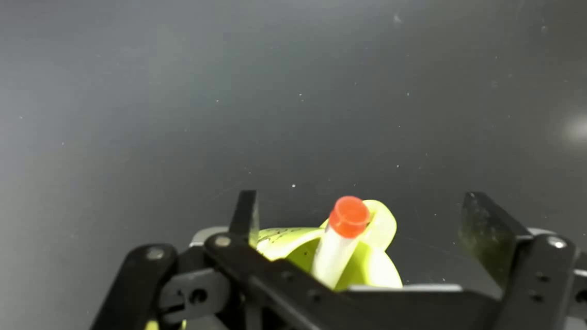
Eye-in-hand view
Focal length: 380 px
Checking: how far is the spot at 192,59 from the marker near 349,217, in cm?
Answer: 17.8
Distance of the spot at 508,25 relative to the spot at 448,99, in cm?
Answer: 13.4
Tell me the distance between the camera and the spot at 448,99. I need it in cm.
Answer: 36.6
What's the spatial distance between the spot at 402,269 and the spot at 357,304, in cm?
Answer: 25.0
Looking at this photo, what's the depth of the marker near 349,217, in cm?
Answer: 16.6
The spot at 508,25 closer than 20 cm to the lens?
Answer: no
